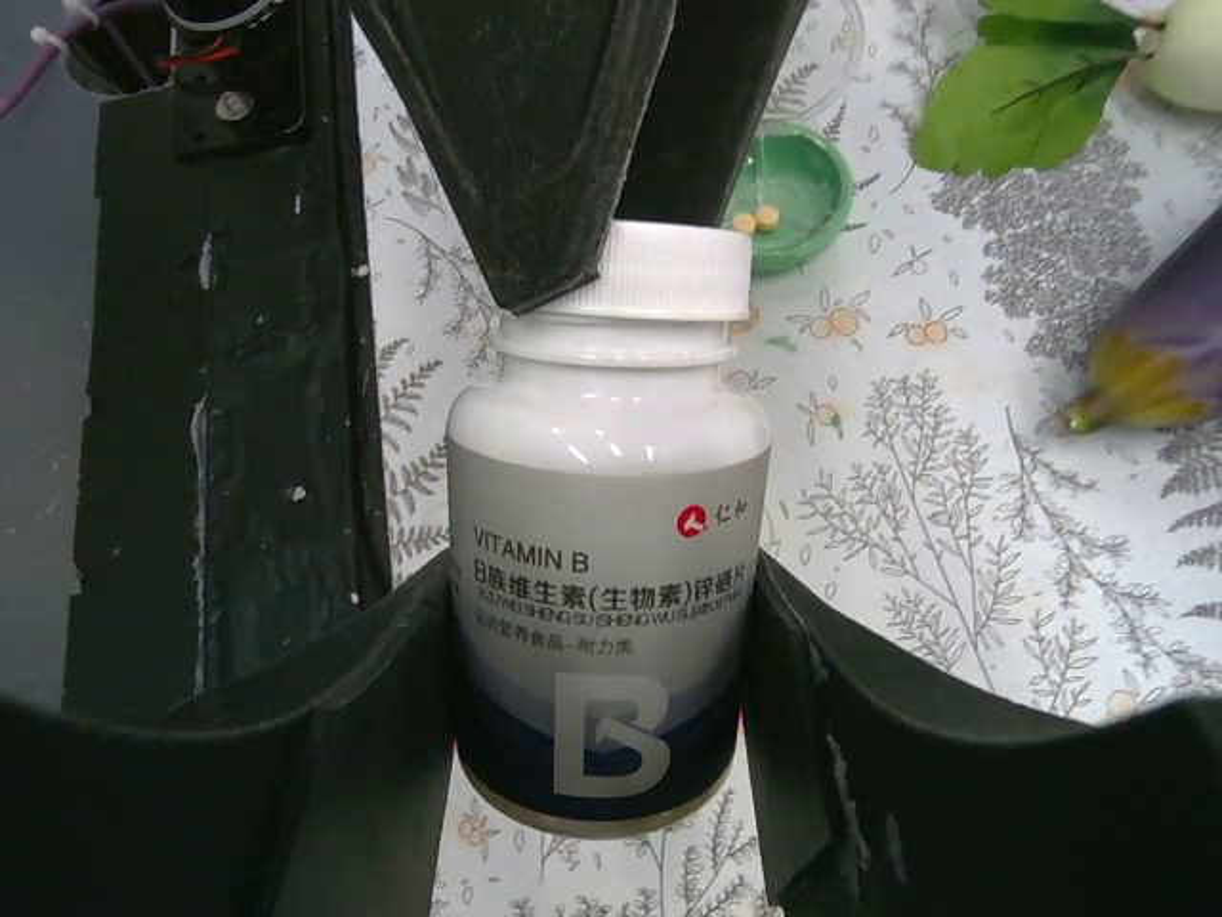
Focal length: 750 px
> To grasp the green leaf at (1016,106), what opening width is needed? A rough figure will do.
0.05 metres
> Length of the green leaf at (1016,106) (longest side)? A rough figure will do.
0.08 metres
